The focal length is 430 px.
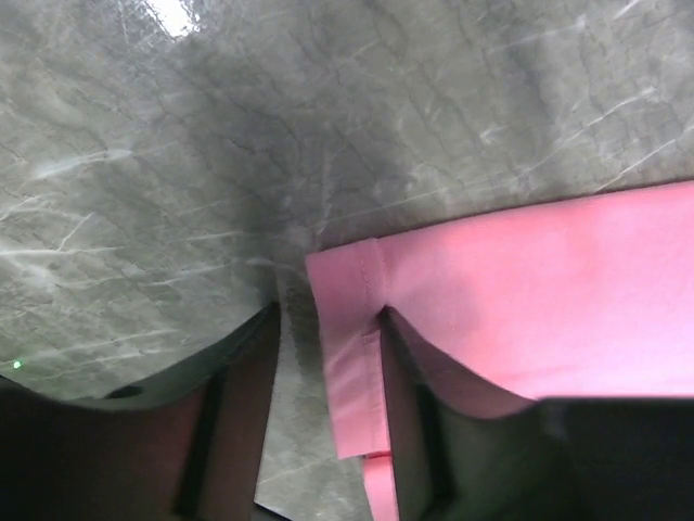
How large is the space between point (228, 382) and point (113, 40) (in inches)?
3.16

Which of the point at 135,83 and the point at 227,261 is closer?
the point at 135,83

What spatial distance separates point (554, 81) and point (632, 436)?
0.107 m

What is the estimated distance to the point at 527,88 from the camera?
0.112 meters

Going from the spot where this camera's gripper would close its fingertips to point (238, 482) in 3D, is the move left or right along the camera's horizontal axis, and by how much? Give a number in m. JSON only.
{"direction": "left", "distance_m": 0.017}

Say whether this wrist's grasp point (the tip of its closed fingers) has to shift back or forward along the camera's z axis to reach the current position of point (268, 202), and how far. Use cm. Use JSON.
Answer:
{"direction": "back", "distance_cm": 2.5}

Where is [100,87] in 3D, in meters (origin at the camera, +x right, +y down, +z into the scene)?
(-0.058, -0.042, 0.100)

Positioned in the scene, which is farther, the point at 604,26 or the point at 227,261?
the point at 227,261

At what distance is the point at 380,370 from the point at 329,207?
7.2 cm

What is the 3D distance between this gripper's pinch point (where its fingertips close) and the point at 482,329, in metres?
0.058

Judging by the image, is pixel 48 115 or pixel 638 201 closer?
pixel 48 115

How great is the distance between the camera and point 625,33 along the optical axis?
10.6 centimetres

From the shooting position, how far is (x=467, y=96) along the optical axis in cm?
11.2

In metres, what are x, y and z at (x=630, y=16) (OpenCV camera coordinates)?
(0.071, -0.061, 0.104)

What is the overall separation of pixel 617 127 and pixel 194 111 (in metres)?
0.118

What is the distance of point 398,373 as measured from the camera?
0.087 m

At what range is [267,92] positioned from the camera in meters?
0.106

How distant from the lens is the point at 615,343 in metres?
0.168

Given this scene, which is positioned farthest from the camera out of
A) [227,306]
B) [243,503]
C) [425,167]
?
[227,306]

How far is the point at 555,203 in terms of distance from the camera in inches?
5.31

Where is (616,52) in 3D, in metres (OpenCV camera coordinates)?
(0.070, -0.055, 0.109)

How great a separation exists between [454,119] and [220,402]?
9.1cm

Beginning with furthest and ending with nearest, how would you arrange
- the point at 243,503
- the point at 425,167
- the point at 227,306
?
the point at 227,306
the point at 425,167
the point at 243,503

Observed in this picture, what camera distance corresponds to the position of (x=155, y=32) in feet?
0.311

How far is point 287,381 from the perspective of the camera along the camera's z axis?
0.574 feet

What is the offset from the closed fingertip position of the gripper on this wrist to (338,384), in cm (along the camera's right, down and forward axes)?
(0.3, 3.0, 1.9)

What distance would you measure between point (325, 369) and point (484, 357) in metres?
0.062
